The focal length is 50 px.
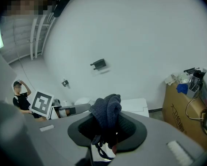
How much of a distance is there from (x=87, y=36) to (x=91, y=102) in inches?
40.79

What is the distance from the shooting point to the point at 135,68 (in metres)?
0.584

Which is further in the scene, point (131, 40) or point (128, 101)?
point (128, 101)

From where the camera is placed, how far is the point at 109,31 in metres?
0.495

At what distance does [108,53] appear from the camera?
2.075ft

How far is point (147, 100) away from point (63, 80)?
1.922 metres

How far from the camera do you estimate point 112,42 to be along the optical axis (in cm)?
54.5

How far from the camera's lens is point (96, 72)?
83.9cm

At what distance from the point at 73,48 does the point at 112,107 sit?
1.083 m

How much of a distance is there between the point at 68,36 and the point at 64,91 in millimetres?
1714

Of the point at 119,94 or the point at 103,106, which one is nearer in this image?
the point at 103,106

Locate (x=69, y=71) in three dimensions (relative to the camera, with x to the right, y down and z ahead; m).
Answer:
(-0.767, -0.241, 1.123)

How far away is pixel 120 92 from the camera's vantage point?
2.724ft

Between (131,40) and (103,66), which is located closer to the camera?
(131,40)

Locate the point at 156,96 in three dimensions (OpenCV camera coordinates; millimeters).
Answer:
(791, 206, 601)

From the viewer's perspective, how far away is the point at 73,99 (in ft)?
5.560

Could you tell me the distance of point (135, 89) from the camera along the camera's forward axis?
70.6 cm
